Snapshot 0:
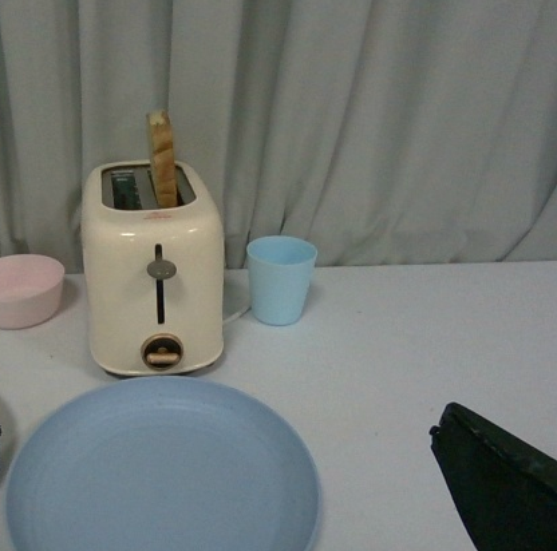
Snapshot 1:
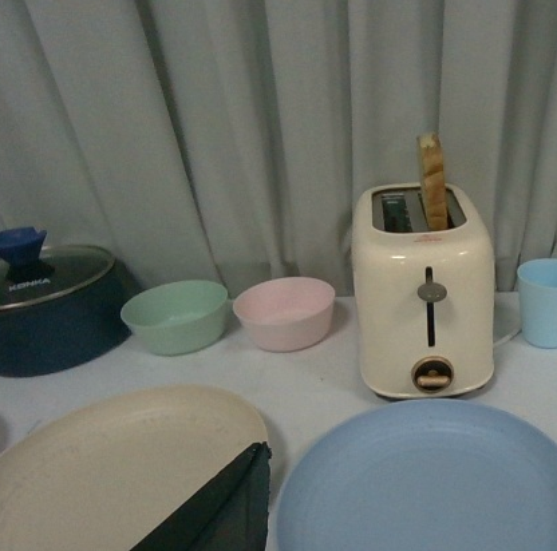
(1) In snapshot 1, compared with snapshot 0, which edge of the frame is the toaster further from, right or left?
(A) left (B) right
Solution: A
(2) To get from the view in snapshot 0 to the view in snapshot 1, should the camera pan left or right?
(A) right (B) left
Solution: B
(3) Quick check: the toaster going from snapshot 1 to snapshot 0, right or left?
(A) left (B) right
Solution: A
